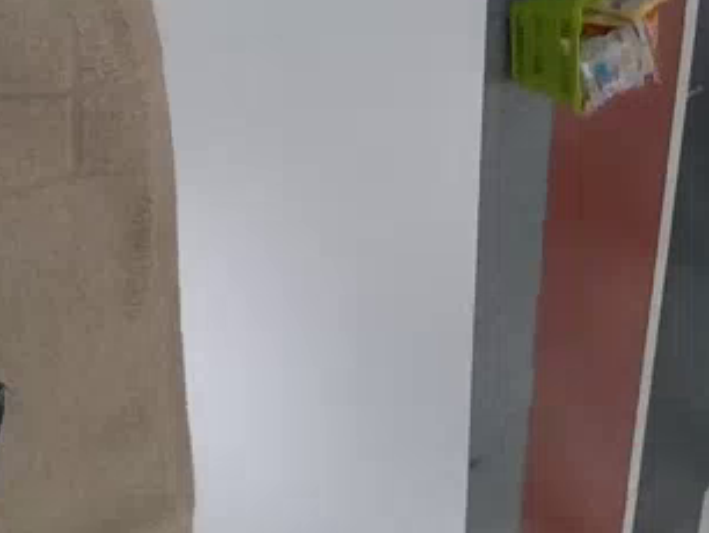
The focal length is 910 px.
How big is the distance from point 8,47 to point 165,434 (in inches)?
6.43

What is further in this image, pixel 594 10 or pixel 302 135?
pixel 594 10

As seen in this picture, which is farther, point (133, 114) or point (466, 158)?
point (466, 158)

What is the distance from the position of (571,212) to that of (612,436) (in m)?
1.082

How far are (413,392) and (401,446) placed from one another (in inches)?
1.20

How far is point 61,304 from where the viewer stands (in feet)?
1.006

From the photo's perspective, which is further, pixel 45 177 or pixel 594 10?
pixel 594 10

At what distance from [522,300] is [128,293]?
214.0 cm

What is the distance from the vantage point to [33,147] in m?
0.280

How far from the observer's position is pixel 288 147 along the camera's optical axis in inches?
14.65

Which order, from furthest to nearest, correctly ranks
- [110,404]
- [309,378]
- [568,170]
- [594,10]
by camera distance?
[568,170] > [594,10] > [309,378] > [110,404]

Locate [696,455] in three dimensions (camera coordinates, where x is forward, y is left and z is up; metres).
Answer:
(4.139, -1.522, -0.835)

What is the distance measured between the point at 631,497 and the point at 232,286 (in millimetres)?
3489

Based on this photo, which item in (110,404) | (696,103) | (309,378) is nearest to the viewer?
(110,404)

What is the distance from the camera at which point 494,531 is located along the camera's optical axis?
265.3 centimetres

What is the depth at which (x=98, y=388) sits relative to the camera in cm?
32.9

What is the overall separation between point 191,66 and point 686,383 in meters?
3.774

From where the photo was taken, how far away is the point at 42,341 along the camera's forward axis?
1.001 feet

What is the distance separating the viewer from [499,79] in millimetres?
2019

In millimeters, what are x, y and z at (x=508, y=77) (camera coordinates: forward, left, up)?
(2052, -352, 433)

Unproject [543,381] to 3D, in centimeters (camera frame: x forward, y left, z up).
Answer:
(264.4, -53.9, -32.3)

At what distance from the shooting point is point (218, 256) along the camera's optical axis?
35.9 cm

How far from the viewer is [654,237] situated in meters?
3.047
